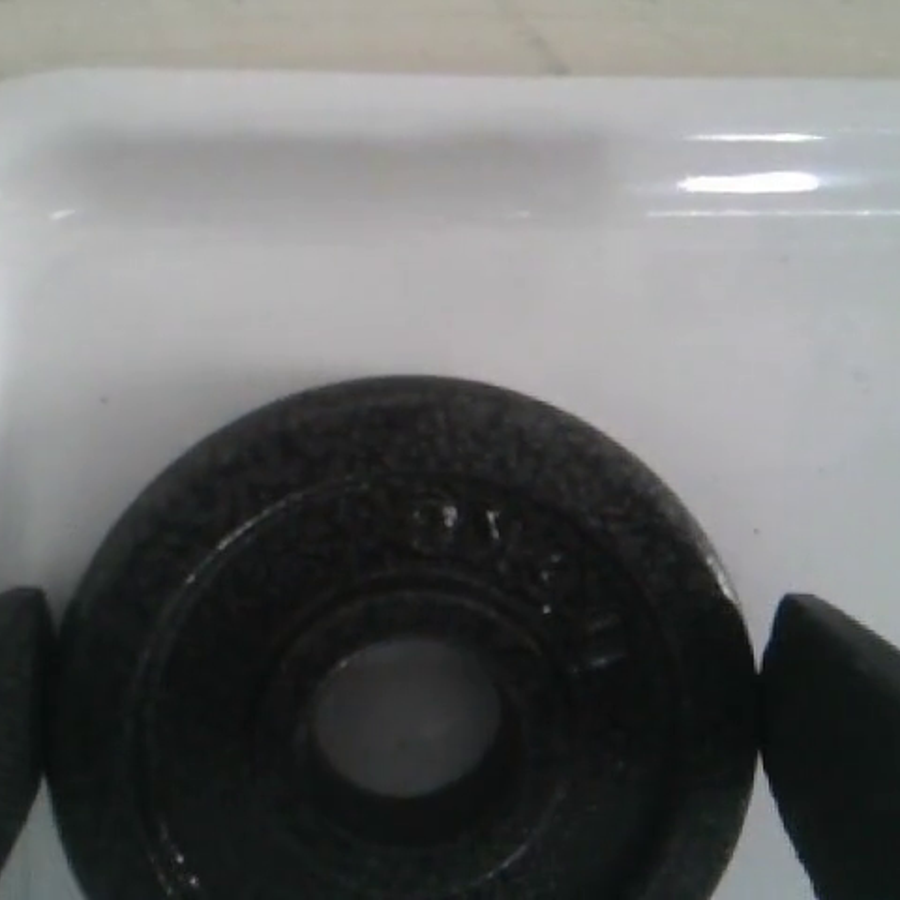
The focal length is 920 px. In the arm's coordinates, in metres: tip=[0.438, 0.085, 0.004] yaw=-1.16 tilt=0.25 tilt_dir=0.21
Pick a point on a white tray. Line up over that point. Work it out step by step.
White tray: pixel (758, 276)
Spot straight below the gripper: (417, 657)
Error right in the image: about 0.046 m
Error up in the image: about 0.051 m
Image right, in the arm's axes = (cos(yaw), sin(yaw)) = (cos(-1.16), sin(-1.16)) = (0.399, -0.917)
Image up, in the arm's axes = (-sin(yaw), cos(yaw)) = (0.917, 0.399)
Move = error right * image right + error up * image up = 0.046 * (0.399, -0.917) + 0.051 * (0.917, 0.399) = (0.065, -0.022) m
Target = tip + move = (0.438, 0.085) + (0.065, -0.022) = (0.503, 0.063) m
Length of the move = sqrt(0.065^2 + (-0.022)^2) = 0.069 m
Lined up already (within 0.02 m)? 0.069 >= 0.02, so no
